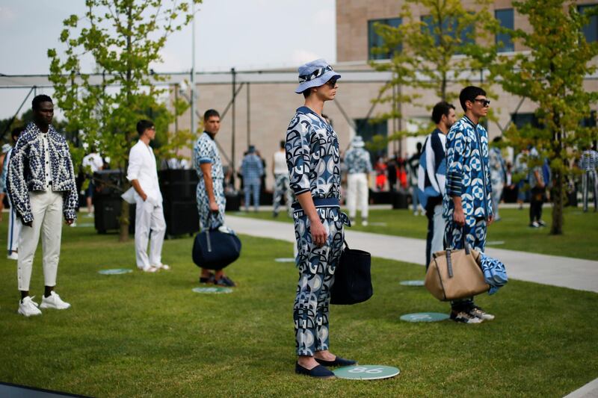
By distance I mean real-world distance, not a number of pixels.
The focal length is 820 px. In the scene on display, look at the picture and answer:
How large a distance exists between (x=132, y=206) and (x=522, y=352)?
12.6m

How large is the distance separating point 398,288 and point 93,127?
7.85m

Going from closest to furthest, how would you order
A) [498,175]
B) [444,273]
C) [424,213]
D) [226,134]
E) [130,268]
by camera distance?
[444,273]
[424,213]
[130,268]
[498,175]
[226,134]

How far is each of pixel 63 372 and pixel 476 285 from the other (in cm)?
333

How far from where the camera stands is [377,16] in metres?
47.3

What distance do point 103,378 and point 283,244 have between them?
32.1ft

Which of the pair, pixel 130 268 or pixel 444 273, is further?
pixel 130 268

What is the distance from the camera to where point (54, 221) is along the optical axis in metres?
7.98

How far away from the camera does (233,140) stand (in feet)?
98.0

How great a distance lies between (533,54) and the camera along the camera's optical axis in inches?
626

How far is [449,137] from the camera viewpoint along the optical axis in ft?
24.0

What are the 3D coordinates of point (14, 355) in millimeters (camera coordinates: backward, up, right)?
(-6090, -1154, -2100)

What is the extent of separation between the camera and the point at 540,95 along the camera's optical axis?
15.6 meters

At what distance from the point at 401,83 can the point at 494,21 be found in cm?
533

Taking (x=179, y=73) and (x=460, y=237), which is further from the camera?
(x=179, y=73)

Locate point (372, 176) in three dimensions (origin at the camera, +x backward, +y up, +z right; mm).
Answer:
(-37250, 1013, 3326)

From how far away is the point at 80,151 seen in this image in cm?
1496

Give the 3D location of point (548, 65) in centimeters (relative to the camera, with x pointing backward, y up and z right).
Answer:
(-1574, 255, 476)

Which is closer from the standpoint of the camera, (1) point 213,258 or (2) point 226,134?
(1) point 213,258

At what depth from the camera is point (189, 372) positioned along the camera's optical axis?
561 centimetres

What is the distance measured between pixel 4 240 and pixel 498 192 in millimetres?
11777

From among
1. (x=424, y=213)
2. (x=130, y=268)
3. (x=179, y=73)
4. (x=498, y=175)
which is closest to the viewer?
(x=424, y=213)

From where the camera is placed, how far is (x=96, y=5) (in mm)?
15102
